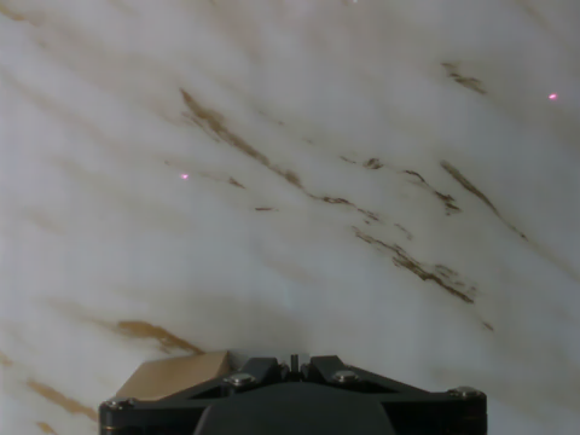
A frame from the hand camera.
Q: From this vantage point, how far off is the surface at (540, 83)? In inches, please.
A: Roughly 13 inches.
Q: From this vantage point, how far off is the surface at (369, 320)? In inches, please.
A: Roughly 14 inches.
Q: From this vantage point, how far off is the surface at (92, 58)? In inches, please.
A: Roughly 13 inches.
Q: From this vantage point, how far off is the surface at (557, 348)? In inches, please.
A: Roughly 14 inches.
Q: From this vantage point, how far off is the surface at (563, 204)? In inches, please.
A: Roughly 13 inches.
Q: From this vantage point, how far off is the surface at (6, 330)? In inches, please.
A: Roughly 14 inches.
